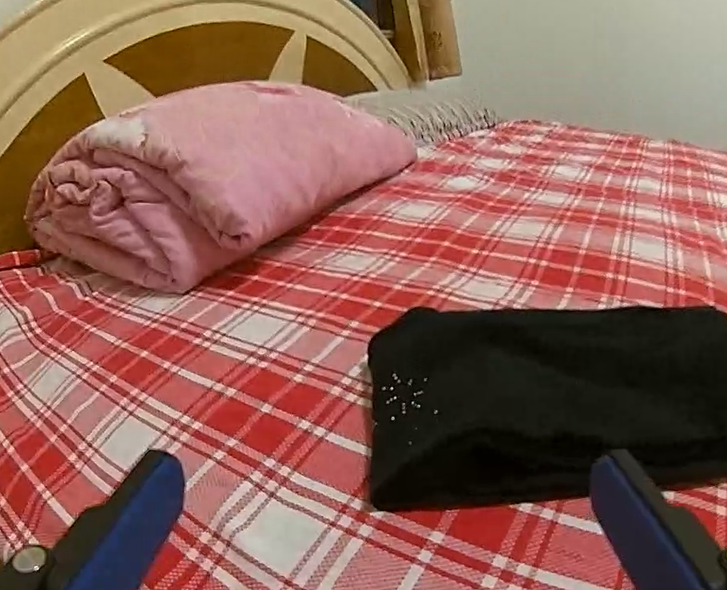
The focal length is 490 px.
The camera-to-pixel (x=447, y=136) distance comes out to 39.9 inches.
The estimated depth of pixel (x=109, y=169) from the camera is 19.8 inches.
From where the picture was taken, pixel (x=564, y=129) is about 44.8 inches away.
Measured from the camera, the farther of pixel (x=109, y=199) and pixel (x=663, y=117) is pixel (x=663, y=117).
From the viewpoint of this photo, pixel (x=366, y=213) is 25.9 inches away.
